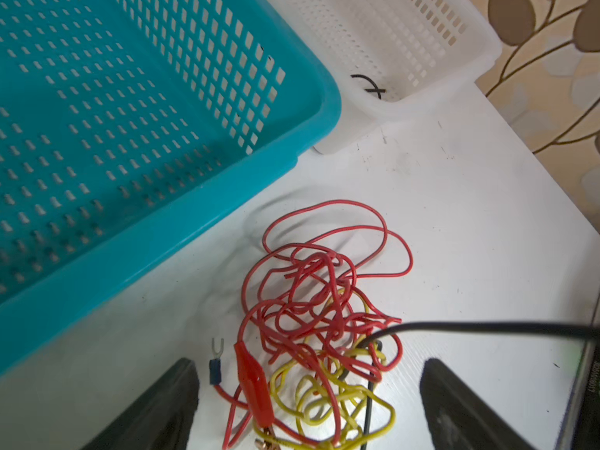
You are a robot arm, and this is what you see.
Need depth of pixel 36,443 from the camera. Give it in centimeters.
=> 14.2
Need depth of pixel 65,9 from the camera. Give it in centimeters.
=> 23.9
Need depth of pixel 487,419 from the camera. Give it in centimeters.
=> 6.4
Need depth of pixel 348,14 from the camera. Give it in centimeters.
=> 37.0
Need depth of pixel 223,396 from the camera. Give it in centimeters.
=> 16.8
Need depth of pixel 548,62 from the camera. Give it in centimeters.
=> 42.1
